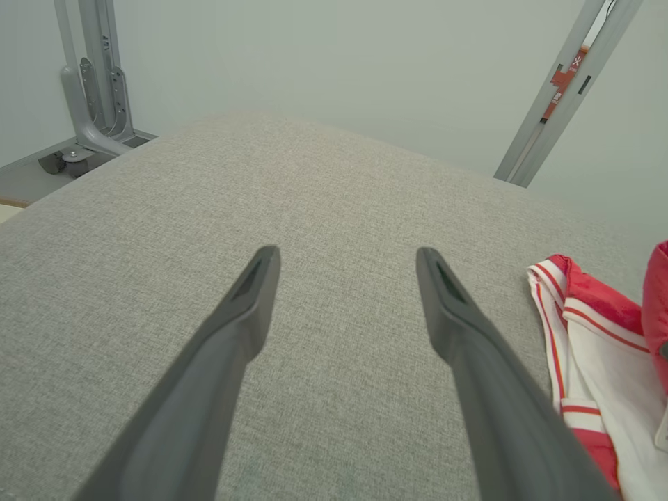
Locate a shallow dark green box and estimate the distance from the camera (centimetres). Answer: There isn't a shallow dark green box in this view.
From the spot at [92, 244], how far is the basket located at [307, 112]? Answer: I don't see the basket anywhere in the frame.
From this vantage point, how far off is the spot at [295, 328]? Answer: Close to 21.7cm.
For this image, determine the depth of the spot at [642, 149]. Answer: About 65.0cm from the camera.
